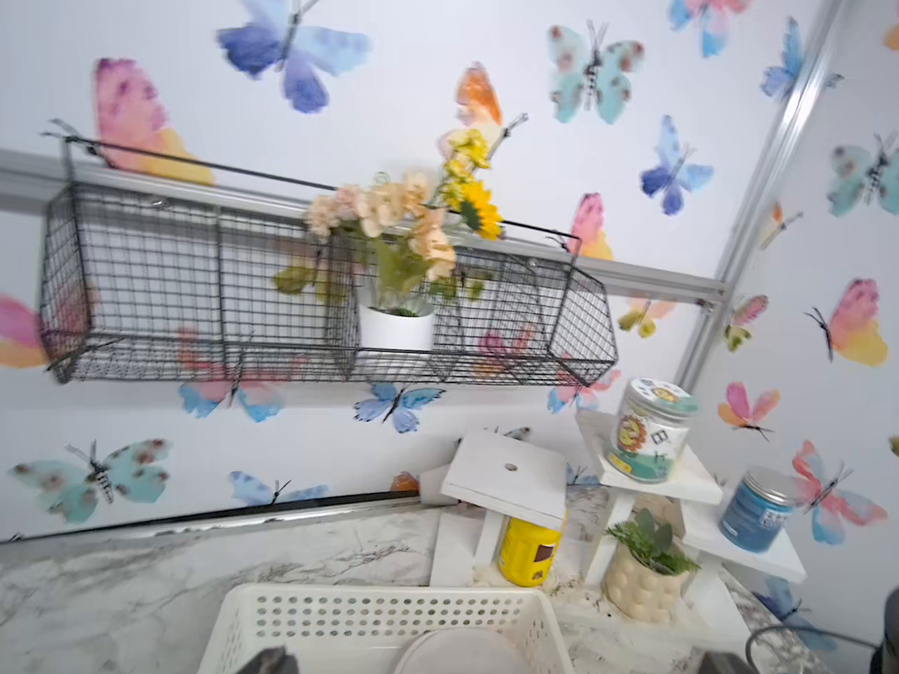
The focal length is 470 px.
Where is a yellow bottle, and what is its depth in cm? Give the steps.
Location: (528, 542)
Edge pixels: (502, 547), (551, 562)
Size in pixels = √((551 − 502)² + (562 − 547)²) = 51 px
Physical size ≈ 6.7 cm
Depth = focal length × physical size / size in pixels = 470 × 6.7 / 51 = 61.7 cm
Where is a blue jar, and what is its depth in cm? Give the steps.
Location: (762, 504)
Edge pixels: (738, 545), (779, 474)
Size in pixels = √((779 − 738)² + (545 − 474)²) = 82 px
Physical size ≈ 9.6 cm
Depth = focal length × physical size / size in pixels = 470 × 9.6 / 82 = 55.0 cm
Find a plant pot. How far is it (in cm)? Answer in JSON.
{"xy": [645, 595], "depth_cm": 62.9}
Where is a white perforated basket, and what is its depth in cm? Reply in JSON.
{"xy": [346, 630], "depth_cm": 51.3}
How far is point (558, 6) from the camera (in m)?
0.551
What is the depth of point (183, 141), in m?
0.458
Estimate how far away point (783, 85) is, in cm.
74.2
